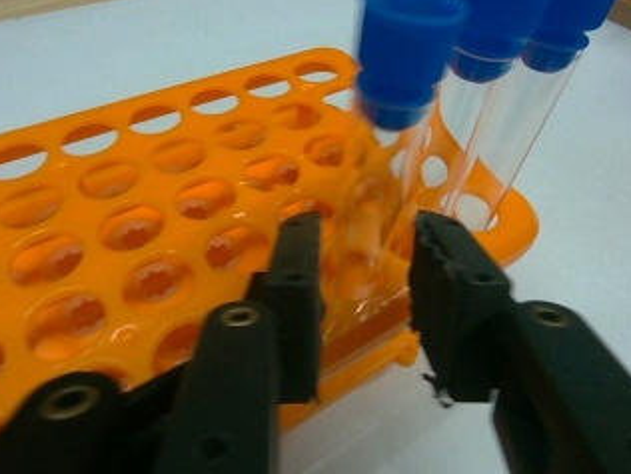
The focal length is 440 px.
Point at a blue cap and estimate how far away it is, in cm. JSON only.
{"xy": [410, 21], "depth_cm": 5.3}
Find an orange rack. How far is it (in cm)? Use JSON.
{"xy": [92, 219], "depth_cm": 12.4}
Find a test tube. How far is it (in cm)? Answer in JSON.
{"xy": [522, 99], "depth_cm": 10.0}
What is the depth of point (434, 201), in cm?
10.4
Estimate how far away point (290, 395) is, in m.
0.078
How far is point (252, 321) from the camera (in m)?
0.069
